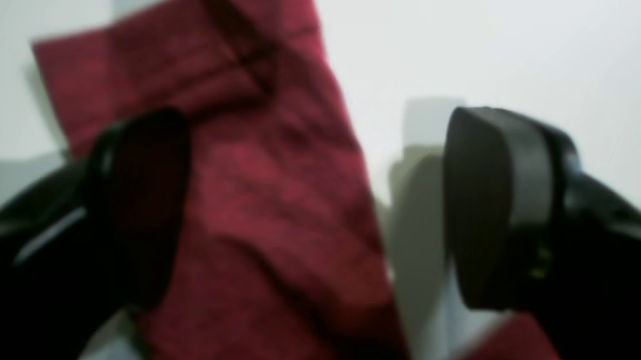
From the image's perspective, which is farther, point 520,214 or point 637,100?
point 637,100

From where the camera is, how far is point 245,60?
0.112 metres

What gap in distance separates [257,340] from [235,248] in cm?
2.2

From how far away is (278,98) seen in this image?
0.367 ft

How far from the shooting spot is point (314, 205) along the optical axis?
4.38 inches

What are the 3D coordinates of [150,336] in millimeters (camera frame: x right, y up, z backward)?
(-39, -36, -110)

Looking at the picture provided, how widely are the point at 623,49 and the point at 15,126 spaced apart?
6.10 inches

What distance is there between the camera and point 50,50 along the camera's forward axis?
0.376 feet

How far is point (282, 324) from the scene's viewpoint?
4.32 inches

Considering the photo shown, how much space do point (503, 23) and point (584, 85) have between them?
0.086ft

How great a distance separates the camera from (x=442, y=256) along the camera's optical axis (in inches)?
4.67

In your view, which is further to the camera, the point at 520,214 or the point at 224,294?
the point at 224,294

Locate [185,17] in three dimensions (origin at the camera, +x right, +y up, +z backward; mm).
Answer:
(-32, 39, -113)

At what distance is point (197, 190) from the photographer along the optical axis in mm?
111

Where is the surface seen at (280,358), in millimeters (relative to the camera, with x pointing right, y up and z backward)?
(-9, -41, -110)

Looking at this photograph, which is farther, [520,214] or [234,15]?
[234,15]

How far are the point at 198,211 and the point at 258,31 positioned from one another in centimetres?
4.4

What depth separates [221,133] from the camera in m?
0.112

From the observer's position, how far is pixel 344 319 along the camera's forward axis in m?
0.108

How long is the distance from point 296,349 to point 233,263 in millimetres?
24
